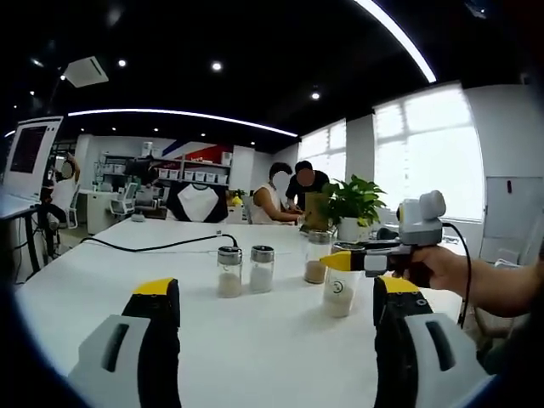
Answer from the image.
> Tell me the distance from the viewpoint to the surface at 208,221. I need it in cm.
Close to 120.4 cm.
> In this picture, how far from the camera is the surface at 339,315 (cm)?
It's roughly 23.4 cm from the lens.
> How far is the surface at 369,253 from the surface at 339,315 (cm)?
Estimated: 12.3 cm.
> What's the z-distance of the surface at 291,164 from the camera (cm)?
Looks like 464.0 cm.
> Compute the depth of the surface at 278,166 in camera coordinates. I need it in cm.
I'd estimate 177.7 cm.
